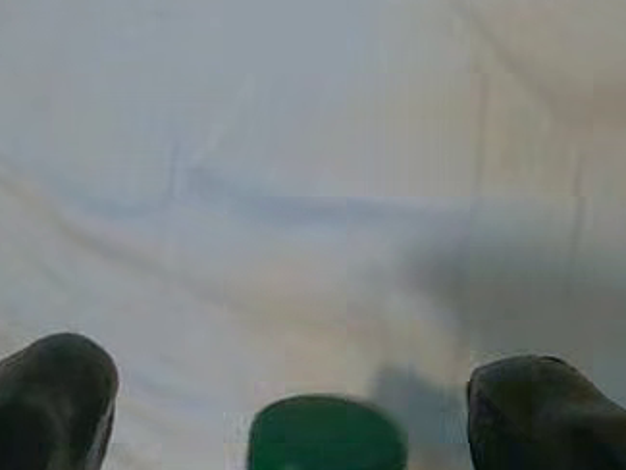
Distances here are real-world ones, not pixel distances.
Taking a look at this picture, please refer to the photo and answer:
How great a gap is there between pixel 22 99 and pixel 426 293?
26.2cm

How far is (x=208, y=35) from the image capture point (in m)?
0.228

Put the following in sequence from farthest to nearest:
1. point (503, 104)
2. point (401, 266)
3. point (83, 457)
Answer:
point (401, 266)
point (503, 104)
point (83, 457)

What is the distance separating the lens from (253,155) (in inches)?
8.64

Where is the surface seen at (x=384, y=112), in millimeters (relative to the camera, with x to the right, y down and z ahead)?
(15, -26, 176)

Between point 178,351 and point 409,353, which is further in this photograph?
point 178,351

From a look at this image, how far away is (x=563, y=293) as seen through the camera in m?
0.149

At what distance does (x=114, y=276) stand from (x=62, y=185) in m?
0.058

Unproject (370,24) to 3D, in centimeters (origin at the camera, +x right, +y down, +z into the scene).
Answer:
(1.2, -4.5, 17.5)

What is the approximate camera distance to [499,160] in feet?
0.510

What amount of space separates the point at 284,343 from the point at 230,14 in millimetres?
92

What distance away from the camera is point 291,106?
0.664 ft

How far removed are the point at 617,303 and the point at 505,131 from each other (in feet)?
0.122

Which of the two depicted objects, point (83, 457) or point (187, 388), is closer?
point (83, 457)

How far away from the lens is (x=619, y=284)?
0.141 meters

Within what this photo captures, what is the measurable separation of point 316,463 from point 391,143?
0.079m

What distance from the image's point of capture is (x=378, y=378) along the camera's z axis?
0.192 meters

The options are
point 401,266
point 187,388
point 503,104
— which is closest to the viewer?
point 503,104

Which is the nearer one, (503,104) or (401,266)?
(503,104)

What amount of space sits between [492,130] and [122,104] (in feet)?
0.535

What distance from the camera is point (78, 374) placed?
0.091 m

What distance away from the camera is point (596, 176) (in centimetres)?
14.1

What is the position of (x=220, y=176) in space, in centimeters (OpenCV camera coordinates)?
(-2.8, -1.7, 23.5)
